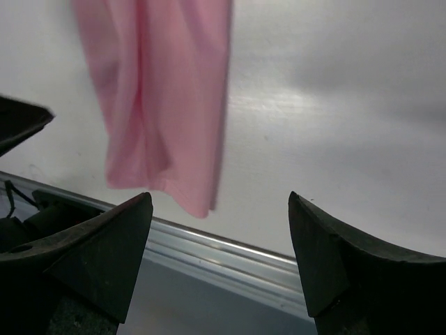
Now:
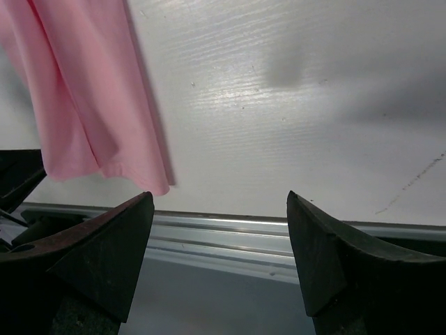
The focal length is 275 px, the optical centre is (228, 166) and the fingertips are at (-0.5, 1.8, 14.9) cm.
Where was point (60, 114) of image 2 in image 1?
[132, 128]
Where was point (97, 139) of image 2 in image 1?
[154, 154]
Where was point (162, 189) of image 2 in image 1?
[201, 212]
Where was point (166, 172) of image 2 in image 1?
[210, 195]
